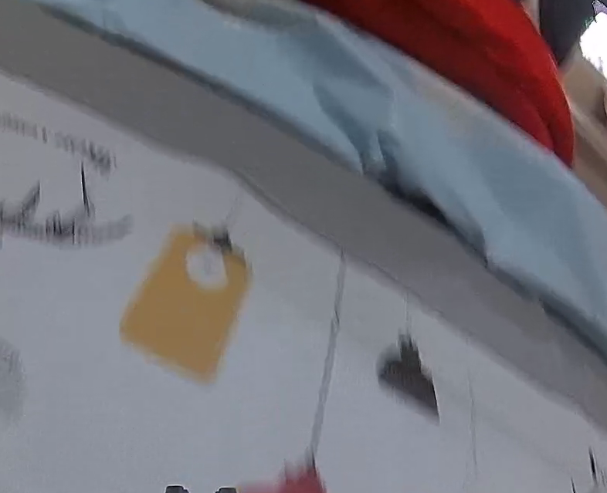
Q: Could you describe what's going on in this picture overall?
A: It is a blurry, tilted close-up of a white surface printed with hanging shapes and bits of dark lettering. A grey band runs along its edge, with crumpled light blue material beyond it. Something bright red sits near the top, in front of a partly visible background.
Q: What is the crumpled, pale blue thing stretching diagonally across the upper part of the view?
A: It looks like a wrinkled light blue sheet or similar piece of fabric.
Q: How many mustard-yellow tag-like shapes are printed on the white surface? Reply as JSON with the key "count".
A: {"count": 1}
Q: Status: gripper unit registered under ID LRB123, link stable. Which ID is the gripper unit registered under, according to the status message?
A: LRB123
Q: Range to the point at [322, 200], in cm? Number only.
A: 52.5
